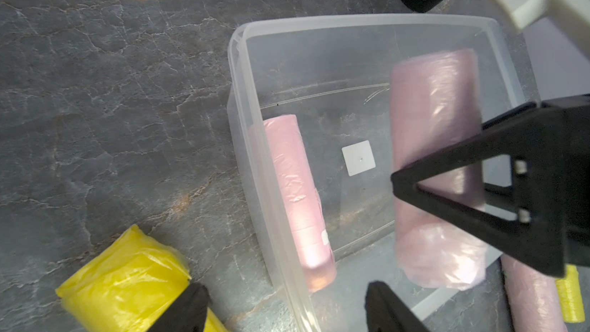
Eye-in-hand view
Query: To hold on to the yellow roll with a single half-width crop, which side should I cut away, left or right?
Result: Right.
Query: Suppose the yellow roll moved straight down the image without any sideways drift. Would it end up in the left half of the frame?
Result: Yes.
